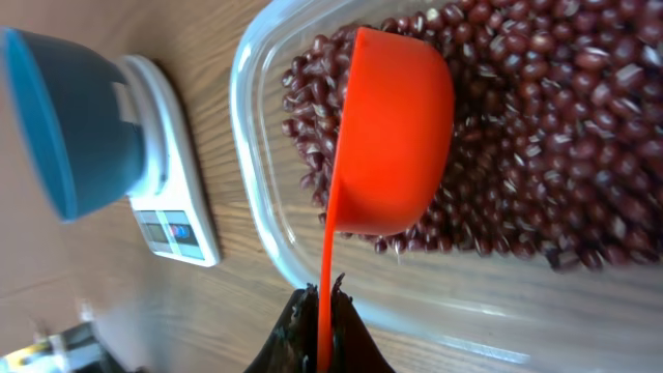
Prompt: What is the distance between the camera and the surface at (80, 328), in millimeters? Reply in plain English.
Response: From where the picture was taken, the surface at (80, 328) is about 979 millimeters away.

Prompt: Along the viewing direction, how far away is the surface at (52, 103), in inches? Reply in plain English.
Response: From the lens, the surface at (52, 103) is about 9 inches away.

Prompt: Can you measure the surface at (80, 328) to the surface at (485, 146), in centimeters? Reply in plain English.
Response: The Euclidean distance from the surface at (80, 328) to the surface at (485, 146) measures 124 centimeters.

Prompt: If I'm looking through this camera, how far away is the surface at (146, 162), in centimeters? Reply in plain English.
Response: The surface at (146, 162) sits 31 centimeters from the camera.

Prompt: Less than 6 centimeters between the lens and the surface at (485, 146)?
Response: nope

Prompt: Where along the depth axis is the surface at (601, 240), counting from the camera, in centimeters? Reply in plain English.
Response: The surface at (601, 240) appears at a camera distance of 10 centimeters.

